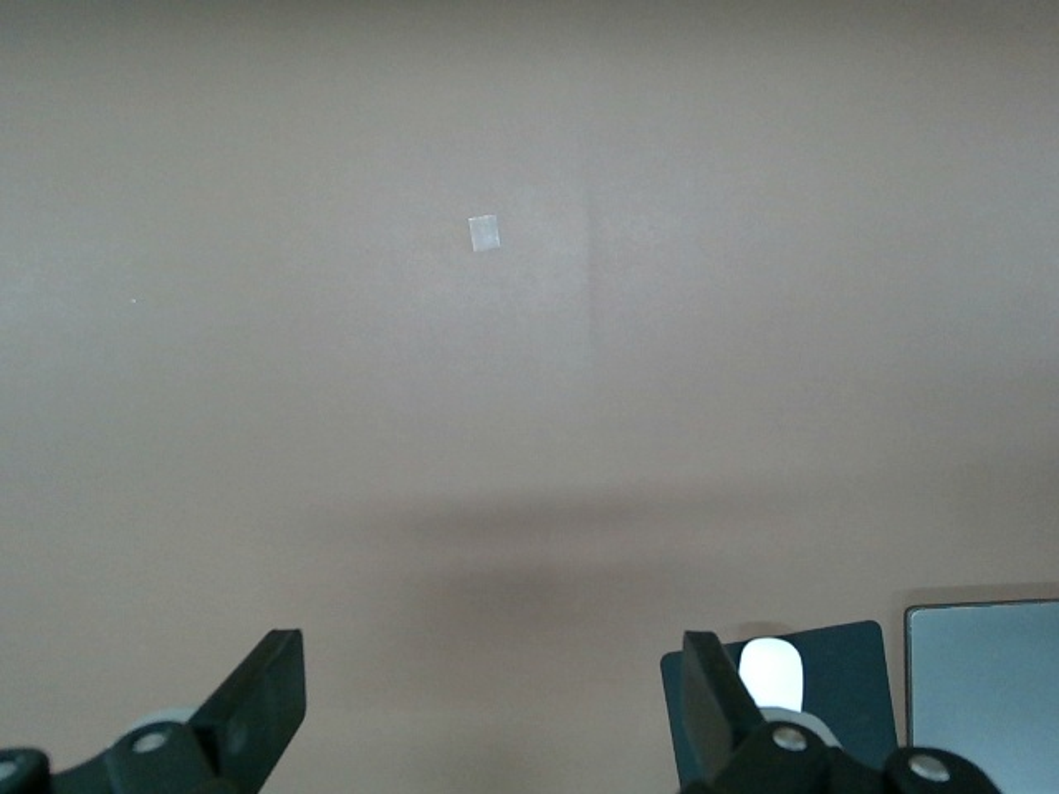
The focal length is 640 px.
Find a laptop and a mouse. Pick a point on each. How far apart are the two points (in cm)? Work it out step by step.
Laptop: at (985, 679), depth ≈ 58.0 cm
Mouse: at (770, 669), depth ≈ 58.2 cm
Gap across the image ≈ 19.7 cm
Depth gap = 58.2 - 58.0 = 0.2 cm
Distance = √(gap across the image² + depth gap²) = √(19.7² + 0.2²) = 19.7 cm
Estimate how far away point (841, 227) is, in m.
0.558
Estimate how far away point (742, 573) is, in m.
0.591
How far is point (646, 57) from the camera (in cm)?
54.7
